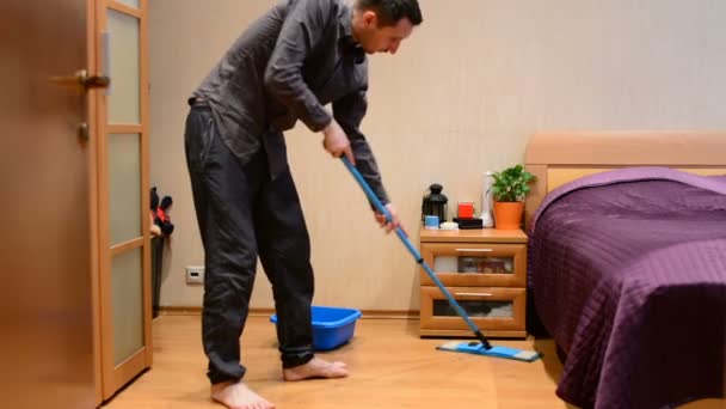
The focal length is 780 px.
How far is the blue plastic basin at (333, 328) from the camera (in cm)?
308.2
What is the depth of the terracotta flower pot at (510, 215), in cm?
344.1
